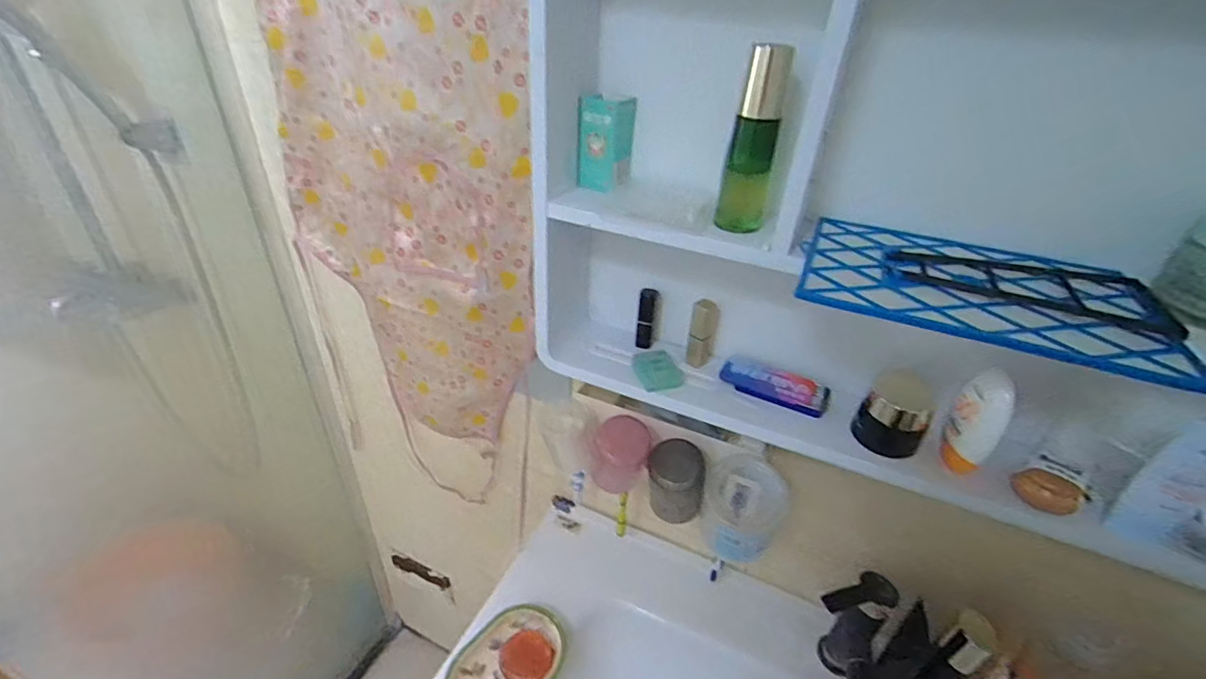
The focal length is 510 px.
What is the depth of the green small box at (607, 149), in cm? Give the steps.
Edge pixels: (608, 96), (601, 192)
Physical span ≈ 9.5 cm
Apparent span = √((608 − 601)² + (192 − 96)²) = 96 px
Distance = focal length × physical span / apparent span = 510 × 9.5 / 96 = 50.5 cm
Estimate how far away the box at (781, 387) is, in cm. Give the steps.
Edge pixels: (721, 367), (828, 404)
Physical span ≈ 12.1 cm
Apparent span = √((828 − 721)² + (404 − 367)²) = 113 px
Distance = focal length × physical span / apparent span = 510 × 12.1 / 113 = 54.6 cm
